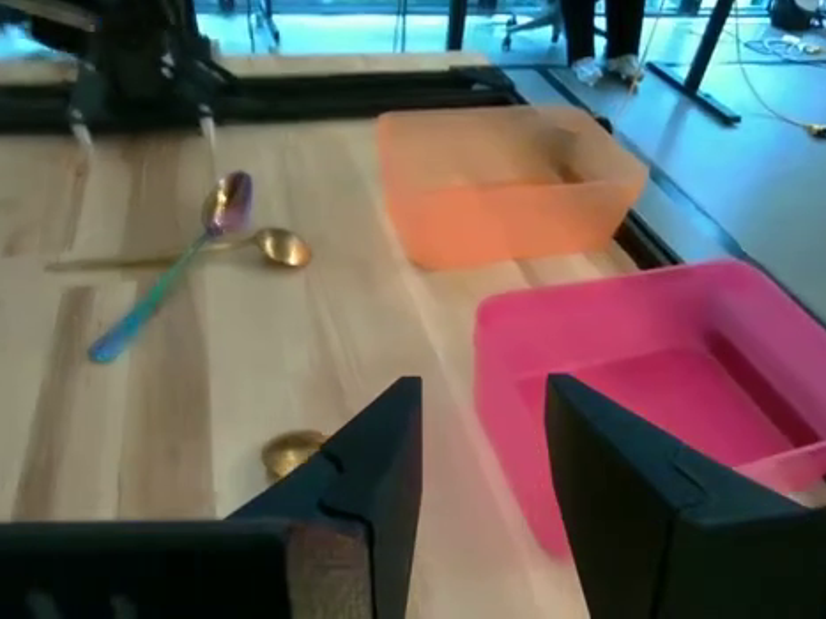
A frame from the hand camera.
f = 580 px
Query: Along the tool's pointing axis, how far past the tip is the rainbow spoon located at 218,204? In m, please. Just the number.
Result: 0.327
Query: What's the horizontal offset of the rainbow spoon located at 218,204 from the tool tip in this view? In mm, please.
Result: 168 left
